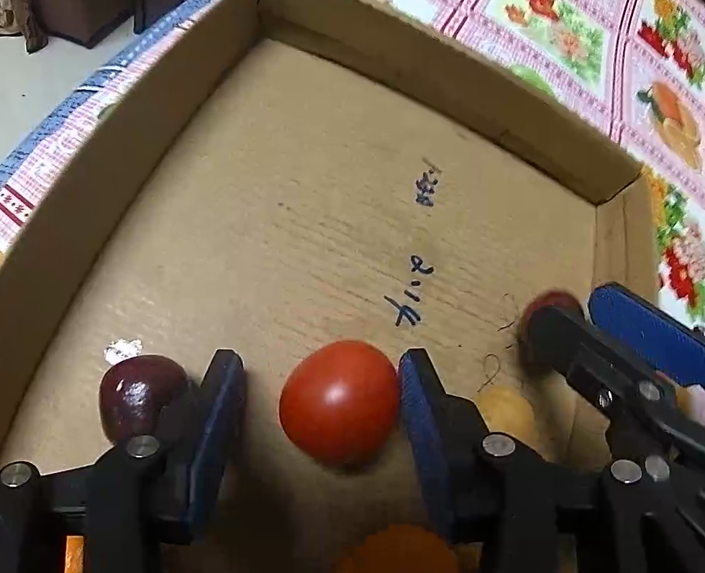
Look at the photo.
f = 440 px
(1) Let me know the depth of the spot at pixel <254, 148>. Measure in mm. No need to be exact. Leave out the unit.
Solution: 159
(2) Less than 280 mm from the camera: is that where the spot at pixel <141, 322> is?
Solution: yep
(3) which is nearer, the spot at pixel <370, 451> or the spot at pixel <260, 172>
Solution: spot at pixel <370, 451>
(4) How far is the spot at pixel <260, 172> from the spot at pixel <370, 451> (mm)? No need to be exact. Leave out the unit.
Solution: 104
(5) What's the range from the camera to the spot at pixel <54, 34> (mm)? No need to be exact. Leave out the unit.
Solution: 1009
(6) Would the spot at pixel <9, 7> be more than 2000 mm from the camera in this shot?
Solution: nope
